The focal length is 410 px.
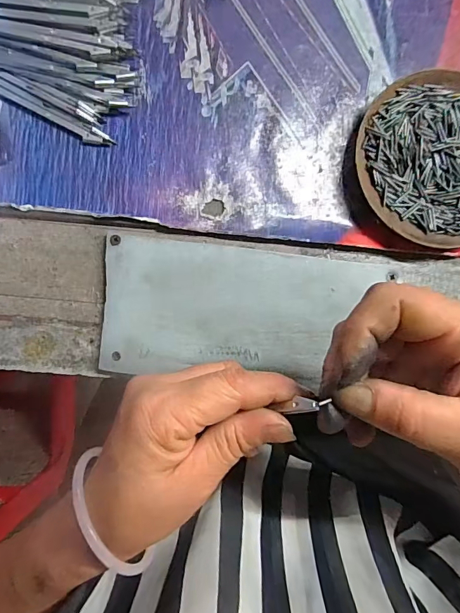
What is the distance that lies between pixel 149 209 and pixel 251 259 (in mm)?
78

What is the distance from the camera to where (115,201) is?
274mm

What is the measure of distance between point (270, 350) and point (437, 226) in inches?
5.53

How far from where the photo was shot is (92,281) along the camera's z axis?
0.276 meters

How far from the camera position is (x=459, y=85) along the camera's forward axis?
295 mm

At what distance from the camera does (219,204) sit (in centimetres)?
28.4

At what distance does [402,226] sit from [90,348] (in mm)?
226

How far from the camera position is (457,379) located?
18.2cm

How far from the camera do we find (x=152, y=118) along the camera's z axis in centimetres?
28.0

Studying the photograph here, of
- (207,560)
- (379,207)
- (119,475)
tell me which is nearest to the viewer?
(119,475)

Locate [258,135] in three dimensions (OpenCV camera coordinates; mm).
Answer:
(18, -120, 288)

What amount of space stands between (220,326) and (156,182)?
109 mm

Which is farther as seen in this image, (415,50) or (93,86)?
(415,50)

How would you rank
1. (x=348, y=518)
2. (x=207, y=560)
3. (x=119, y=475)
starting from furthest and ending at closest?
(x=348, y=518) → (x=207, y=560) → (x=119, y=475)

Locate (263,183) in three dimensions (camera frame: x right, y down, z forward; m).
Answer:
(0.022, -0.087, 0.289)

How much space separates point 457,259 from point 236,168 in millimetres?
170

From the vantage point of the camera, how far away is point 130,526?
183 mm

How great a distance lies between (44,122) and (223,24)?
14.3 centimetres

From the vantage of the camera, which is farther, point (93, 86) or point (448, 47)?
point (448, 47)

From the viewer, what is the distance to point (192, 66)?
0.931ft

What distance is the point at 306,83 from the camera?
0.293 m

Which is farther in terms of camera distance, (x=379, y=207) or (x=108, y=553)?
(x=379, y=207)

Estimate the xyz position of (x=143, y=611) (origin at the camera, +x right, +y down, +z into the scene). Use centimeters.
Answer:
(-5.0, 17.3, 23.1)
